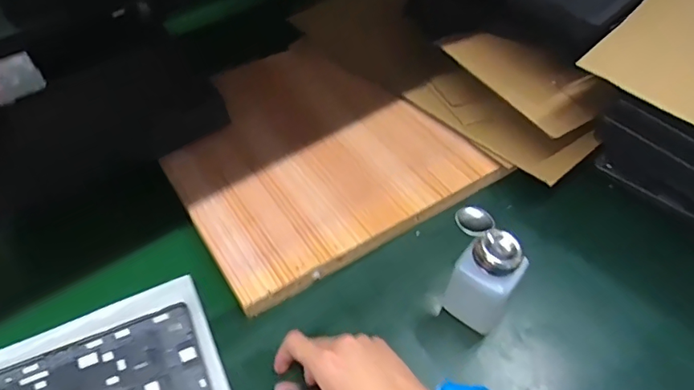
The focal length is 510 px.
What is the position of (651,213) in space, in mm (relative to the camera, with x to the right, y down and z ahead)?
(344, 20, 574)

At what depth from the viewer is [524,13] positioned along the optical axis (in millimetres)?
588

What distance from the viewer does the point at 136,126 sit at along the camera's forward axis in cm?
73.4

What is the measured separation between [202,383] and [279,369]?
0.070 metres

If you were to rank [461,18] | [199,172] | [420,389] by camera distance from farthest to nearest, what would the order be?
[461,18] > [199,172] > [420,389]

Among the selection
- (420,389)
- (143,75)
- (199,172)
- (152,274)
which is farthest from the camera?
(143,75)

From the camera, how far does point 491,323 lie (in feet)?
1.567

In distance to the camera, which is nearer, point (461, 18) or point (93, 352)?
point (93, 352)

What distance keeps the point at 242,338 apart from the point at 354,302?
0.391 ft

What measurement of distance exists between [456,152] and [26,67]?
2.530ft

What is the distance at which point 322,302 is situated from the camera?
520mm

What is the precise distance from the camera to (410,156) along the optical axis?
2.026 ft

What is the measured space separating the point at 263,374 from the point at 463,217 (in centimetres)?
23.1

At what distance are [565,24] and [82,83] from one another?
644 mm

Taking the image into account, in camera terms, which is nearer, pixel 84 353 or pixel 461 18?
pixel 84 353

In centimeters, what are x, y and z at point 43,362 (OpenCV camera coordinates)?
(-27.9, 15.4, 46.9)

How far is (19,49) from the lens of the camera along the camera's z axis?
0.842m

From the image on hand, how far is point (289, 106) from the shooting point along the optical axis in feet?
2.207

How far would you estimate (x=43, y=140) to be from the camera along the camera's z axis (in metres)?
0.702

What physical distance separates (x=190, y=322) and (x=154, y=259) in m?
0.104

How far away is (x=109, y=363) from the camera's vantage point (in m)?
0.469

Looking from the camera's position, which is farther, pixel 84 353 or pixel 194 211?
pixel 194 211

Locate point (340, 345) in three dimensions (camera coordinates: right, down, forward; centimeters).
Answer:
(-0.5, 12.4, 42.0)
